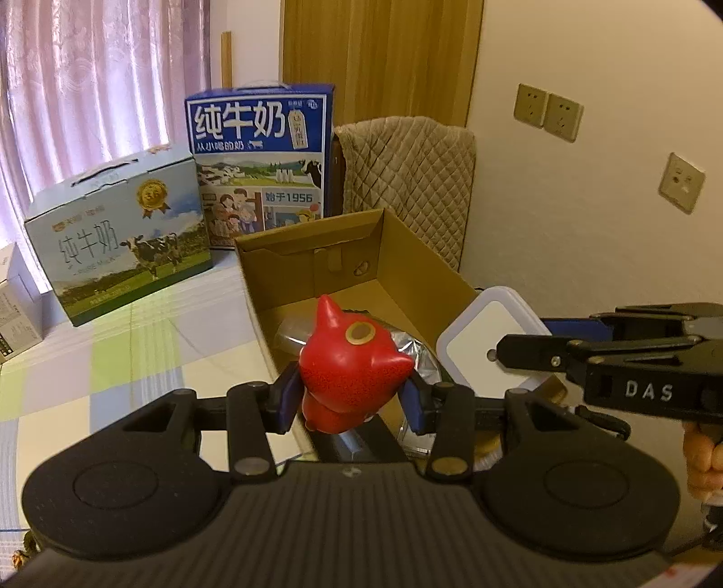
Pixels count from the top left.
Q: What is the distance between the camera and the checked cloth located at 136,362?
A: Its depth is about 38.2 cm.
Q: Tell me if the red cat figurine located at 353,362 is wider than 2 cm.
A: yep
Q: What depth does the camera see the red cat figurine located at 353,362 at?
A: 12.6 cm.
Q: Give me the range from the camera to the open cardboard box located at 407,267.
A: 44.5 cm, roughly.
